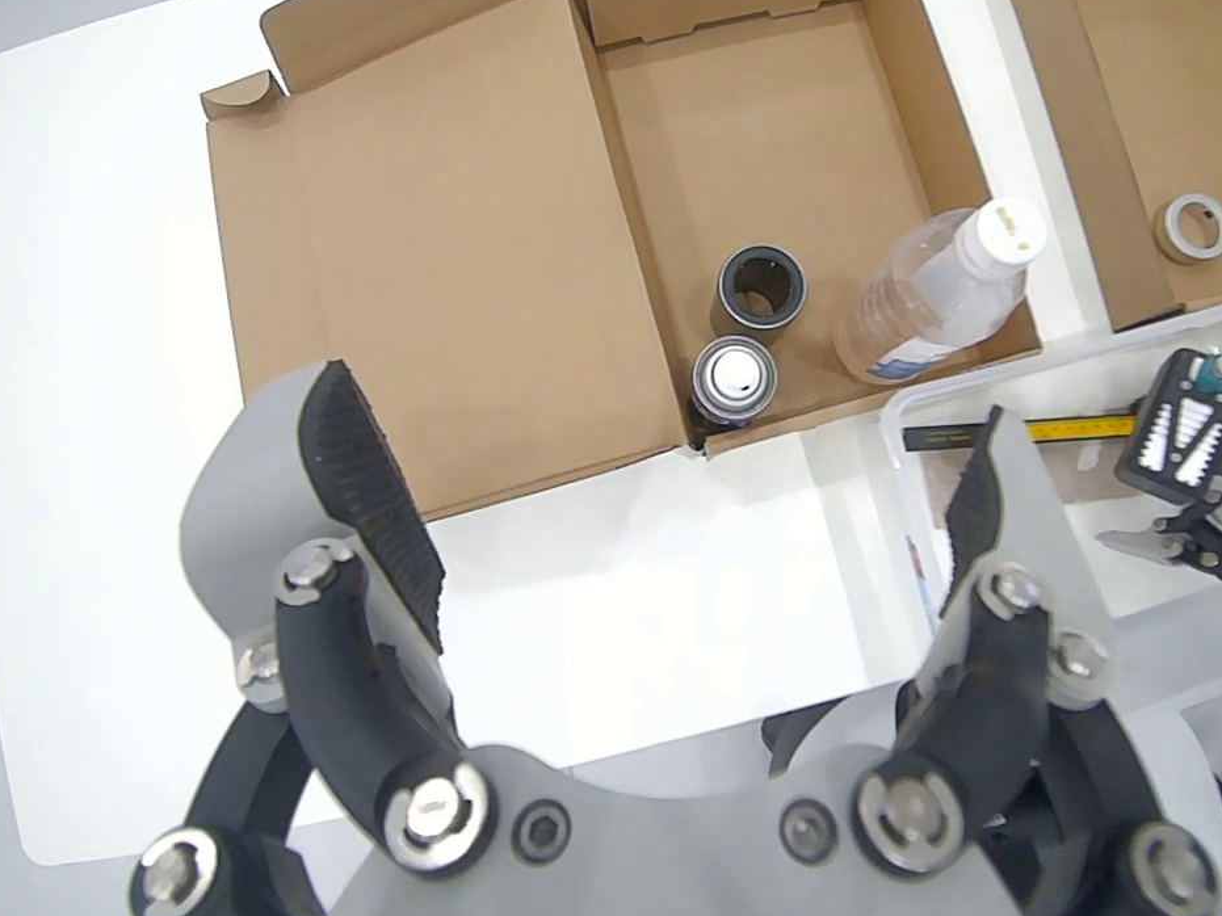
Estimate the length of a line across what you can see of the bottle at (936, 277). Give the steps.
Real size ~ 6.6 cm
Opposite edges: (911, 231), (973, 347)
Apparent size = sqrt((973 - 911)**2 + (347 - 231)**2) = 132 px
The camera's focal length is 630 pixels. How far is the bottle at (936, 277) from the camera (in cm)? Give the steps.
Distance = focal length * real size / apparent size = 630 * 6.6 / 132 = 31.5 cm
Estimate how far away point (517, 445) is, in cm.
36.2
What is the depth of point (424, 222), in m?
0.390
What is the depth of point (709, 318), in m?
0.429
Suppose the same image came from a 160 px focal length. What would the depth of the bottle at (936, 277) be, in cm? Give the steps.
Distance = focal length * real size / apparent size = 160 * 6.6 / 132 = 8.0 cm
